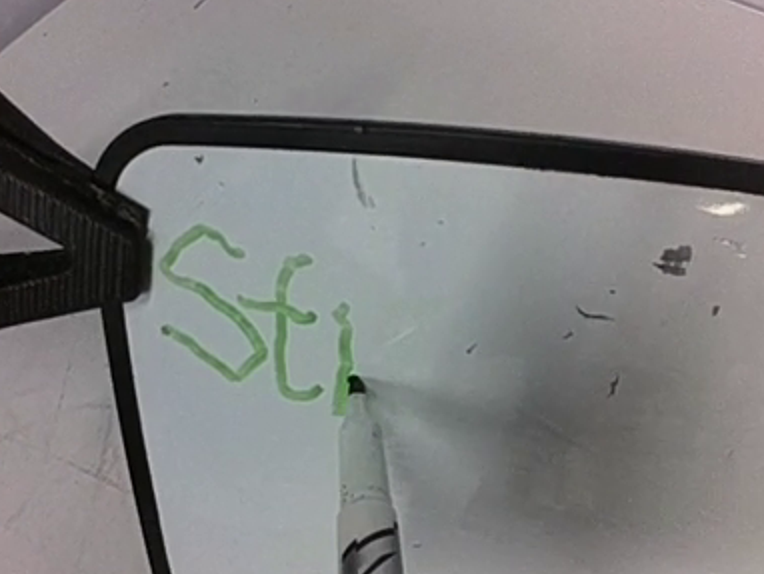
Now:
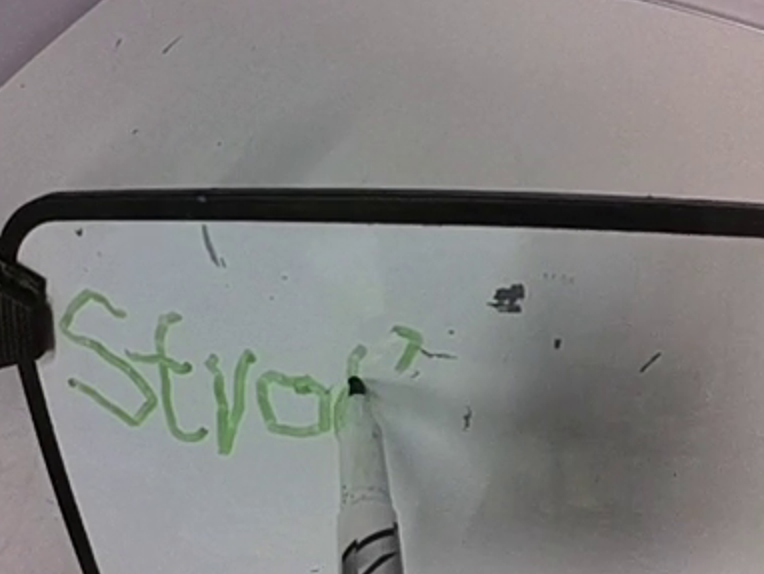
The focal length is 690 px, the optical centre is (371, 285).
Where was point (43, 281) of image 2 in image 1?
[146, 213]
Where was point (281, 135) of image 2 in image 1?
[320, 95]
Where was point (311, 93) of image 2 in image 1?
[350, 55]
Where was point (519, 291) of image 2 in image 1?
[676, 243]
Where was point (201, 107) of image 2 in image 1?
[235, 63]
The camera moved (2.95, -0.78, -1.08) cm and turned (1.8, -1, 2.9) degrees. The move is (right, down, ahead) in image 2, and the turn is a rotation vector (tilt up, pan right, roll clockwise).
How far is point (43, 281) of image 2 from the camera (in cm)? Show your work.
Match in image 1: (146, 213)
Lens distortion: too large to triangulate
Estimated depth ≈ 14.4 cm
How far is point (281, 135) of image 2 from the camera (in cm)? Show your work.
Match in image 1: (320, 95)
Lens distortion: small
Without the rotation = (320, 95) rotated by (-1.8, 1, -2.9) degrees = (324, 121)
Parallax in x = 324 - 281 = 43 px
Pixels from centre = 324 - 371 = -47 px
Depth = (focal length · move right - pixels from centre · move ahead) / parallax = (690 · 2.95 - (-47) · (-1.08)) / 43 = (2035.5 - 50.76) / 43 = 1984.74 / 43 = 46.2 cm
